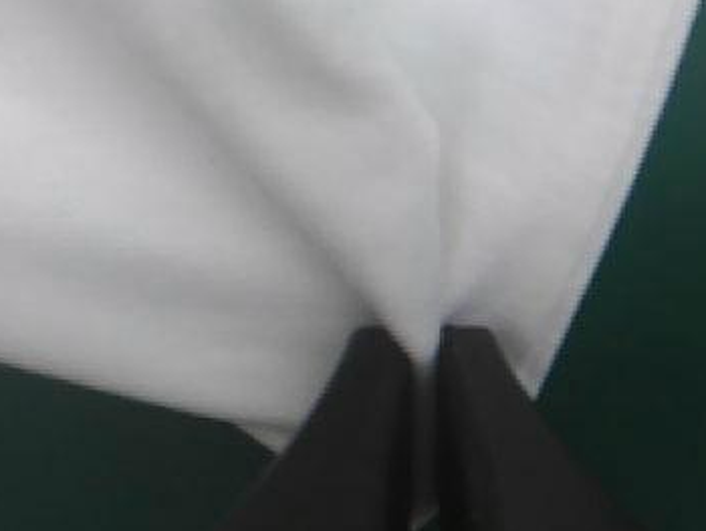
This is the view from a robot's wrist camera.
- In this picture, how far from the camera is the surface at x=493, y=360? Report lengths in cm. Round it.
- Along the camera's viewing axis, the surface at x=493, y=360 is 11 centimeters out.
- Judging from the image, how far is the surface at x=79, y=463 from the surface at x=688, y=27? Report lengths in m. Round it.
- Measured point to point, the surface at x=79, y=463 and the surface at x=688, y=27 are 0.10 meters apart.
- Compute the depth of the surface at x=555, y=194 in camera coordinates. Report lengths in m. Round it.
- From where the picture was taken, the surface at x=555, y=194 is about 0.11 meters away.
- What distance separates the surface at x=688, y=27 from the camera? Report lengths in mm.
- The estimated depth of the surface at x=688, y=27 from the camera is 106 millimeters.
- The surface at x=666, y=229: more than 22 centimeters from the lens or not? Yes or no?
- no
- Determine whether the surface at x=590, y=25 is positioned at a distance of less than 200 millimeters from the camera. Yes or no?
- yes
